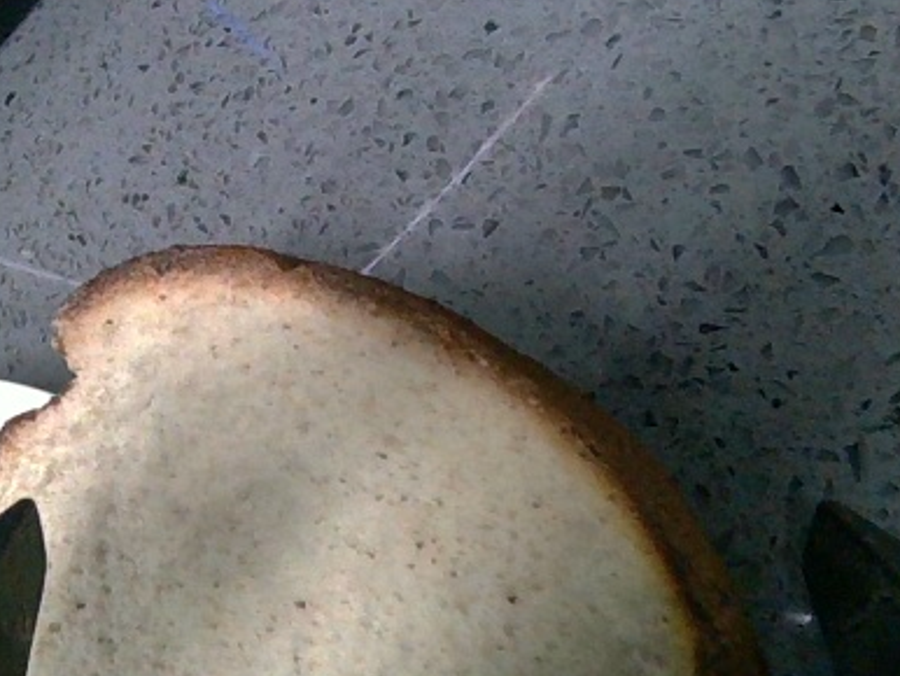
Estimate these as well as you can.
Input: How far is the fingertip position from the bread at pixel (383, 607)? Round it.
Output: 1 centimetre
